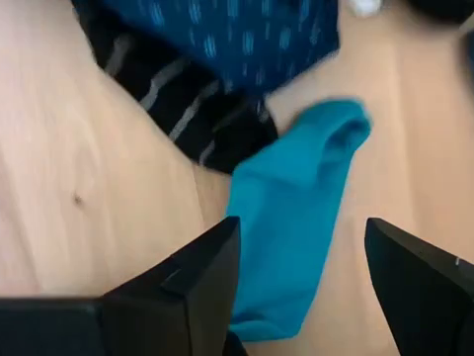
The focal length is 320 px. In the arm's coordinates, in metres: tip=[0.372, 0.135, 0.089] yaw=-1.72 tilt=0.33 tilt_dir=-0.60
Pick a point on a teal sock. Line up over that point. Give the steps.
Teal sock: at (292, 232)
Spot straight below the gripper: (277, 202)
Error right in the picture ≈ 0.009 m
Error up in the picture ≈ -0.019 m
Picture right, in the arm's axes = (cos(yaw), sin(yaw)) = (cos(-1.72), sin(-1.72)) = (-0.149, -0.989)
Picture up, in the arm's axes = (-sin(yaw), cos(yaw)) = (0.989, -0.149)
Move = error right × picture right + error up × picture up = 0.009 × (-0.149, -0.989) + (-0.019) × (0.989, -0.149) = (-0.020, -0.006) m
New position = tip + move = (0.372, 0.135) + (-0.020, -0.006) = (0.352, 0.129) m
Length of the move = √((-0.020)² + (-0.006)²) = 0.021 m
Lined up already (within 0.02 m)? 0.021 ≥ 0.02, so no
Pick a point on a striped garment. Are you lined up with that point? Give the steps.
Striped garment: at (184, 104)
Spot straight below the gripper: (277, 202)
Error right in the picture ≈ -0.052 m
Error up in the picture ≈ 0.056 m
Picture right, in the arm's axes = (cos(yaw), sin(yaw)) = (cos(-1.72), sin(-1.72)) = (-0.149, -0.989)
Picture up, in the arm's axes = (-sin(yaw), cos(yaw)) = (0.989, -0.149)
Move = error right × picture right + error up × picture up = -0.052 × (-0.149, -0.989) + 0.056 × (0.989, -0.149) = (0.063, 0.043) m
New position = tip + move = (0.372, 0.135) + (0.063, 0.043) = (0.435, 0.178) m
Length of the move = √(0.063² + 0.043²) = 0.076 m
Lined up (within 0.02 m)? 0.076 ≥ 0.02, so no
